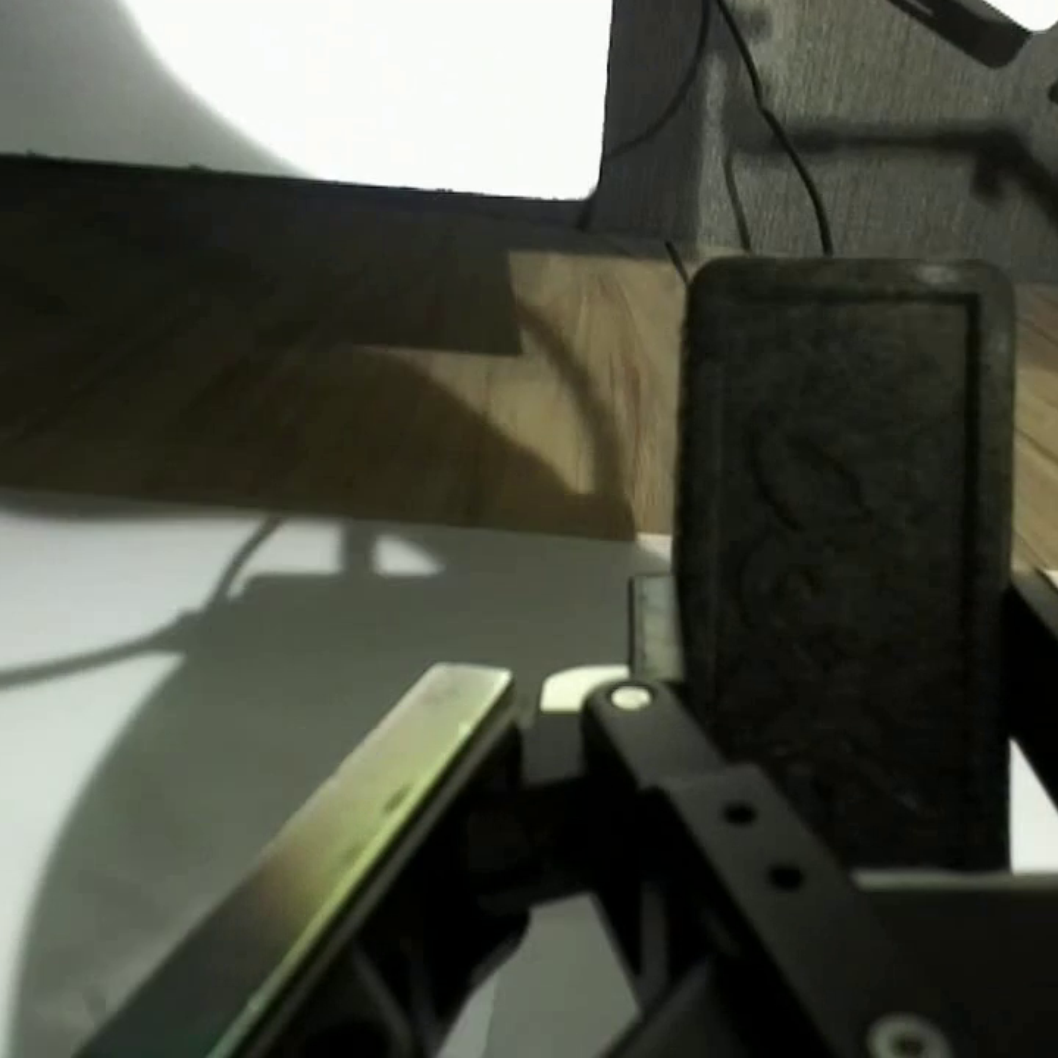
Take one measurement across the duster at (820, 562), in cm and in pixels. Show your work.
True size ≈ 5.0 cm
Endpoints: (672, 560), (1011, 565)
Size in the image = √((1011 - 672)² + (565 - 560)²) = 339 px
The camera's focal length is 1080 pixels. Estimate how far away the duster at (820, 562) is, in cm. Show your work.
Distance from the camera = focal length · true size / size in the image = 1080 · 5.0 / 339 = 15.9 cm
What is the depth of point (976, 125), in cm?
128.3
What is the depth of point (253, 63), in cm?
40.0
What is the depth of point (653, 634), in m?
0.142
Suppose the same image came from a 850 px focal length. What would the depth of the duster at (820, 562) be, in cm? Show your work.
Distance from the camera = focal length · true size / size in the image = 850 · 5.0 / 339 = 12.5 cm
